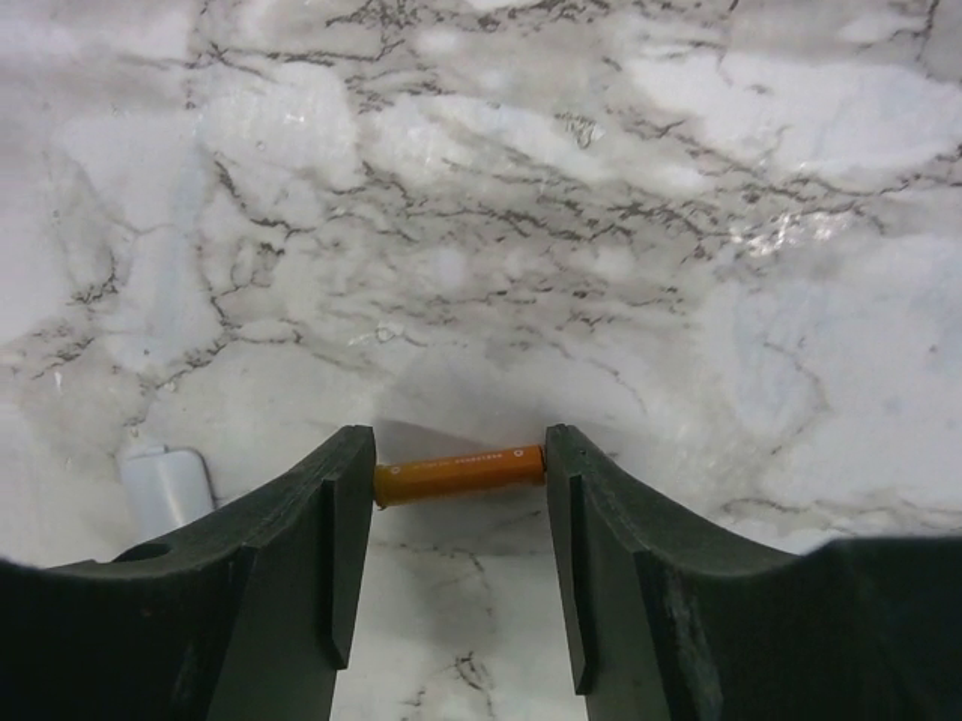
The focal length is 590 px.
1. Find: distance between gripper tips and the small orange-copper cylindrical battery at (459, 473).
Distance is 0.9 centimetres.
